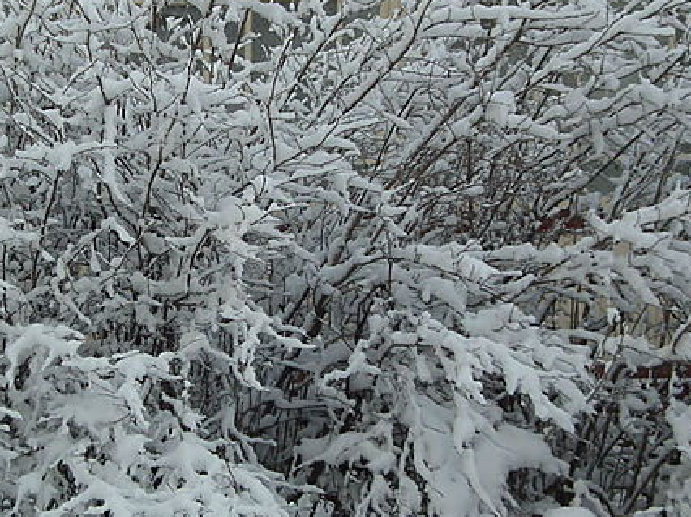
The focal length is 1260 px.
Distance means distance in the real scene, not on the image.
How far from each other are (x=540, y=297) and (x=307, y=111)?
0.81 meters

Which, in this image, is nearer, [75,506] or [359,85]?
[75,506]

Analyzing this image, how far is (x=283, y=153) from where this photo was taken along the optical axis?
3.06 metres

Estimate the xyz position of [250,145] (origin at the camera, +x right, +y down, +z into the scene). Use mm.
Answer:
(-235, -281, 3104)

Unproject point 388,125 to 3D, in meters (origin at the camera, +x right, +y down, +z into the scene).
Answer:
(0.12, -0.37, 3.56)

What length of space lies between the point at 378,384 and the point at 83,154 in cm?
91

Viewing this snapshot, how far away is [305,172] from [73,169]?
562 millimetres

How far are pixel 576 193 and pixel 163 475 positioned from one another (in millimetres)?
1448

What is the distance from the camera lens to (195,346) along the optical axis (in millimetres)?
2832

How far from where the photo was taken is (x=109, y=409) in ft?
8.86

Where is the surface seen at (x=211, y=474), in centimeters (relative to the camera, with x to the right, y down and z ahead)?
(-29, 46, 267)

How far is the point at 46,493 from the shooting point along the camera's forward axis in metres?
2.67

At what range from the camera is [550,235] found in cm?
348

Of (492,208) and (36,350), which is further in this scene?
(492,208)

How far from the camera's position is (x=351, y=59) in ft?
11.2

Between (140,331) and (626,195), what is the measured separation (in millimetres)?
1476

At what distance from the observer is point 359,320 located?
3275mm

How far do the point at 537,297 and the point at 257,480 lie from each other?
3.43ft

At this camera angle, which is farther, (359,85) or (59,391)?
(359,85)

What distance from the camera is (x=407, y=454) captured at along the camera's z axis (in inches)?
118

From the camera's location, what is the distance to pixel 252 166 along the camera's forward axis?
3.05 meters
